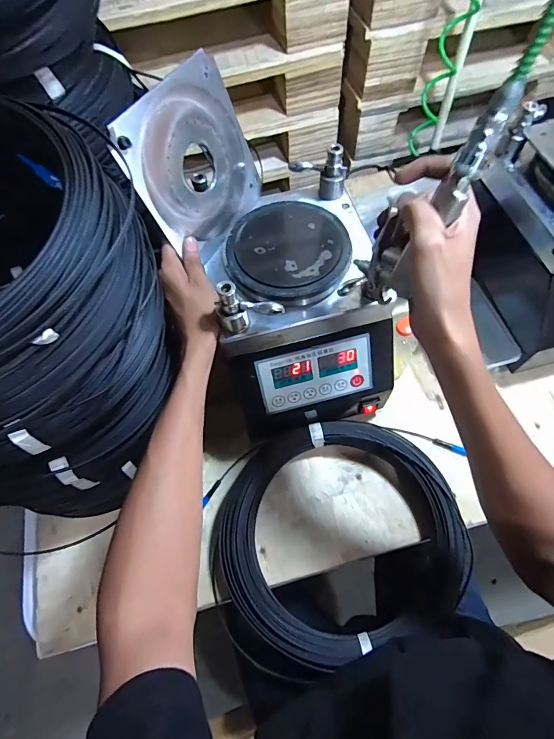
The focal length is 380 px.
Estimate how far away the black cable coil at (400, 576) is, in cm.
53.4
